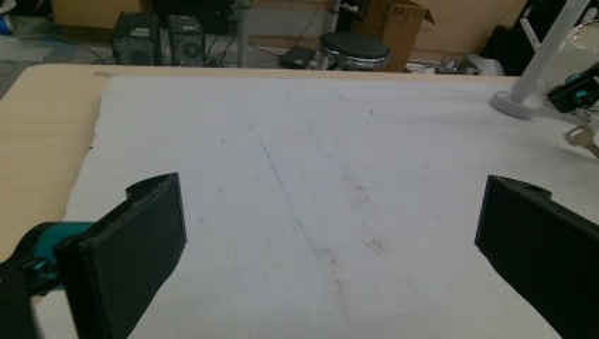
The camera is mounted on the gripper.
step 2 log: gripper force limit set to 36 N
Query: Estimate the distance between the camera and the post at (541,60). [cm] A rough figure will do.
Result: 40 centimetres.
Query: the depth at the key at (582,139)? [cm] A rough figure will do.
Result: 37 centimetres.
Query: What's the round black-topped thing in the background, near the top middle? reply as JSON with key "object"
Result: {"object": "stool"}
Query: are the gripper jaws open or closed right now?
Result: open, wide apart
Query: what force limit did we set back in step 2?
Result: 36 N
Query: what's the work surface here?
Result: It's a wooden table with a white, slightly stained sheet over most of it.
